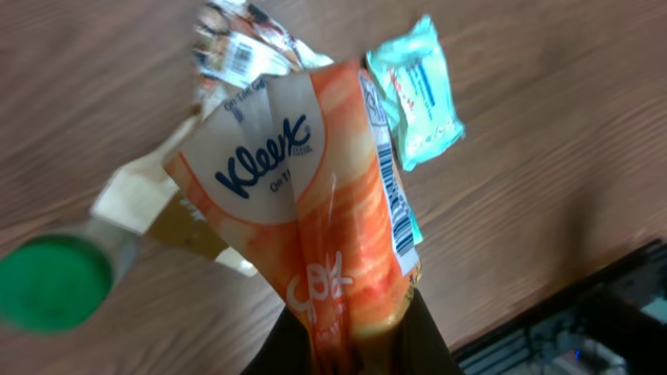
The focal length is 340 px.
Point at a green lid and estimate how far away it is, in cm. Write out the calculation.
Pixel: (56, 276)
Edge pixels: (56, 234), (56, 330)
Apparent size = 330 − 234 = 96 px
True size ≈ 6.7 cm
Distance = focal length × true size ÷ apparent size = 340 × 6.7 ÷ 96 = 23.7 cm
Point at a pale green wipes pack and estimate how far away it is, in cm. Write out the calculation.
Pixel: (406, 63)
Edge pixels: (398, 37), (437, 155)
Apparent size = √((437 − 398)² + (155 − 37)²) = 124 px
True size ≈ 12.0 cm
Distance = focal length × true size ÷ apparent size = 340 × 12.0 ÷ 124 = 32.9 cm
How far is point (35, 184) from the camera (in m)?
0.29
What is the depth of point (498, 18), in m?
0.35
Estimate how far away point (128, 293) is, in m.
0.33
